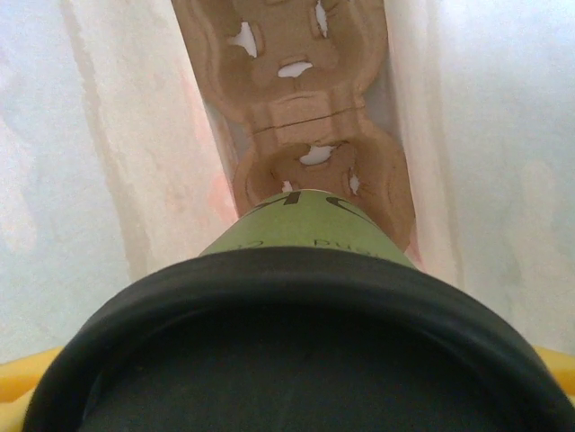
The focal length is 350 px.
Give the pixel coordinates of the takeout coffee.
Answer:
(301, 229)

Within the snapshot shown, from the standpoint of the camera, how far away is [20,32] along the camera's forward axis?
0.21 metres

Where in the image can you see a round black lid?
(287,351)

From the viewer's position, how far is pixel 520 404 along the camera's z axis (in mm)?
65

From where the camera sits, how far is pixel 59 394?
0.07 meters

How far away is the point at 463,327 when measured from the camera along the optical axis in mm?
63

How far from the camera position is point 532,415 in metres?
0.06

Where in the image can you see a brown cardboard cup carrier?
(305,117)

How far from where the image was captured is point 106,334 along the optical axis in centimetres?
6.3

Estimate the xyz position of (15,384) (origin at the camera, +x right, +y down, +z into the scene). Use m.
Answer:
(-0.055, 0.034, 0.071)

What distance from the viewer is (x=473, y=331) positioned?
62mm

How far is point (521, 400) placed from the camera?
0.07 meters
